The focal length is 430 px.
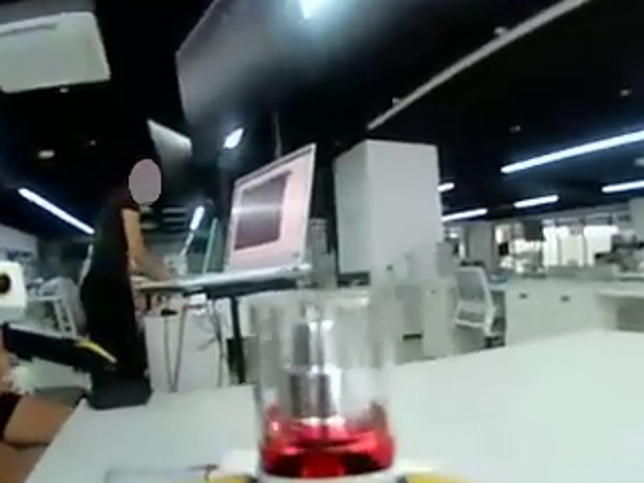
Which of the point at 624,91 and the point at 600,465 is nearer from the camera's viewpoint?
the point at 600,465

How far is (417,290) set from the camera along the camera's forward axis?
4275 mm

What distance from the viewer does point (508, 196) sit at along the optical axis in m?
4.958

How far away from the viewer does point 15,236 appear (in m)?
4.594

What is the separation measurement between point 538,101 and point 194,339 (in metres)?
3.774

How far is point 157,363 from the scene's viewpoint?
1839 mm

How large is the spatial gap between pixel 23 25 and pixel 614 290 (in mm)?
3950

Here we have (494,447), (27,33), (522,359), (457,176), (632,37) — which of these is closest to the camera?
(494,447)

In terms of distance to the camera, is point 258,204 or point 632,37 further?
point 632,37

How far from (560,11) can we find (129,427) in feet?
10.087

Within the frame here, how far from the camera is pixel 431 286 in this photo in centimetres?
382.0

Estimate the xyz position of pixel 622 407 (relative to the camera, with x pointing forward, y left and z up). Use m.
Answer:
(0.380, -0.358, -0.182)

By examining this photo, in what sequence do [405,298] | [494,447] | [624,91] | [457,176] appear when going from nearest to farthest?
[494,447]
[624,91]
[405,298]
[457,176]

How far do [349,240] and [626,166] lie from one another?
11.530 feet

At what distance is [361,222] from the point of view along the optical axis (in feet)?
16.011

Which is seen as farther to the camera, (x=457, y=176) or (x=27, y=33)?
(x=457, y=176)

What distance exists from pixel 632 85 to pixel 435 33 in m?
1.937

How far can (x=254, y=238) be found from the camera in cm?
94.4

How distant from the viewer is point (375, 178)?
189.31 inches

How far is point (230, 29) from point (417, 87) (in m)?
3.173

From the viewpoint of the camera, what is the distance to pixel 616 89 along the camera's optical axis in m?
3.056

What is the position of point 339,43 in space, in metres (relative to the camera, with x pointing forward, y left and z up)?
(3.102, -0.133, 1.576)

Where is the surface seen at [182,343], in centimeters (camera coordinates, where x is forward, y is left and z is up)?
(187.2, 65.7, -46.4)
